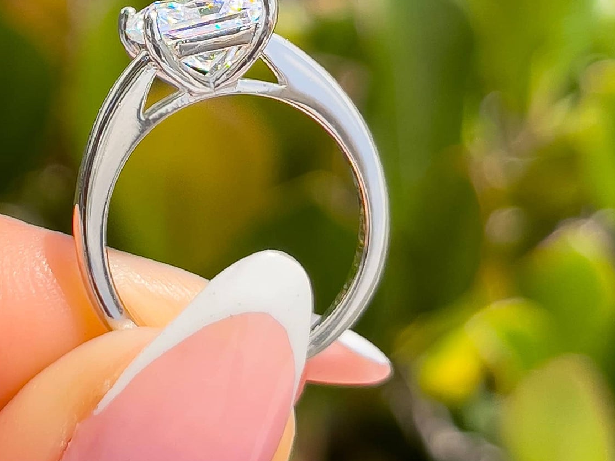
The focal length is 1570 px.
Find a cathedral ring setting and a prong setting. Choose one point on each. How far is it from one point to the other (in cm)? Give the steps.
Cathedral ring setting: pixel (203, 74), depth ≈ 10.3 cm
Prong setting: pixel (202, 35), depth ≈ 9.9 cm
Gap across the image ≈ 0.2 cm
Depth gap = 10.3 − 9.9 = 0.4 cm
Distance = √(gap across the image² + depth gap²) = √(0.2² + 0.4²) = 0.4 cm
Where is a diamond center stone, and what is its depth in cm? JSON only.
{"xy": [203, 27], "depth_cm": 9.9}
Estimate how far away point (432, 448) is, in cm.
14.0
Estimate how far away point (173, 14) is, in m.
0.099
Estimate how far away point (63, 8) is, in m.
0.131
